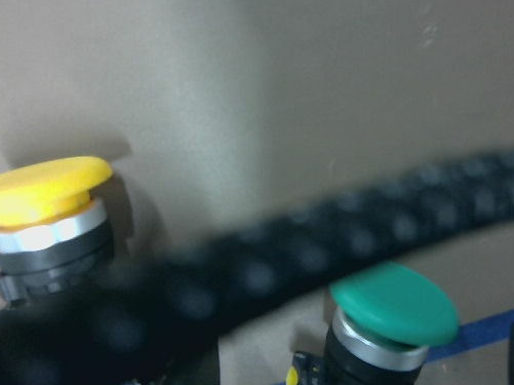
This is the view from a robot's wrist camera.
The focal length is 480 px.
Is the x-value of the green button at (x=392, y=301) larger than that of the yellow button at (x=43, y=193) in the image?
yes
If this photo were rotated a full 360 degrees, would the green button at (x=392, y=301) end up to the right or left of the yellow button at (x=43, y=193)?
right
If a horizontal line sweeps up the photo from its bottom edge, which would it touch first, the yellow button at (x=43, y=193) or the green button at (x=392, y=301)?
the green button
